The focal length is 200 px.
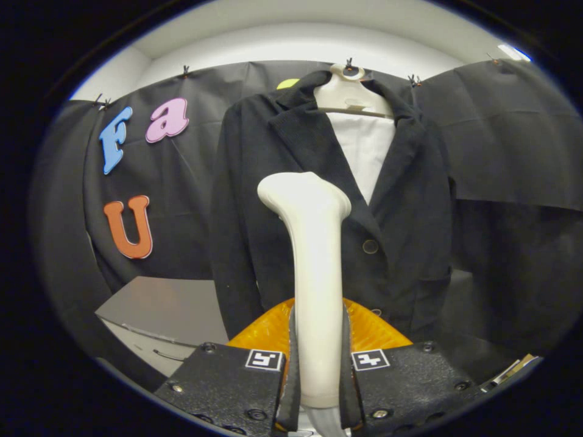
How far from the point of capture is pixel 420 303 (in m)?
0.26

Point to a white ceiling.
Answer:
(304, 36)

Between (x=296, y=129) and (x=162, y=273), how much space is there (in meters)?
0.87

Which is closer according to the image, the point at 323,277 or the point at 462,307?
the point at 323,277

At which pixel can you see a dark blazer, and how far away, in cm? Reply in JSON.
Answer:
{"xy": [407, 237], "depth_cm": 25.7}

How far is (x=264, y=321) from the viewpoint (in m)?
0.10

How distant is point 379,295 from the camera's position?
0.24m

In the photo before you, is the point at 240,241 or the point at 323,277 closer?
the point at 323,277

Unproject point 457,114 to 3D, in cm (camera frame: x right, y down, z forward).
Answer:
(63.9, -50.3, 45.3)

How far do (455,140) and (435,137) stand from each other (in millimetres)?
496

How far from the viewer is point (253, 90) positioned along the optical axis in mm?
621

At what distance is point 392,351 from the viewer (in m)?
0.06

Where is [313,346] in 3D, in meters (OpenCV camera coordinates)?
(0.009, 0.080, 0.085)

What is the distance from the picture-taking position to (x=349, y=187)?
237 millimetres

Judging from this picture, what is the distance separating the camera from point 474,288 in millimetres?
496

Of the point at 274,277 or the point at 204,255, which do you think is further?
the point at 204,255

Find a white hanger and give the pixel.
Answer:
(346, 94)

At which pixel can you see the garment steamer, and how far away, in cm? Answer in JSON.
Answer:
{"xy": [312, 255], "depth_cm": 11.9}

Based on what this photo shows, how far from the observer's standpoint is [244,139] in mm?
244

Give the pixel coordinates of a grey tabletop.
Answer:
(164, 307)

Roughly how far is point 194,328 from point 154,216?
56.9 cm

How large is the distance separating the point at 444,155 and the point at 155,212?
3.086 ft
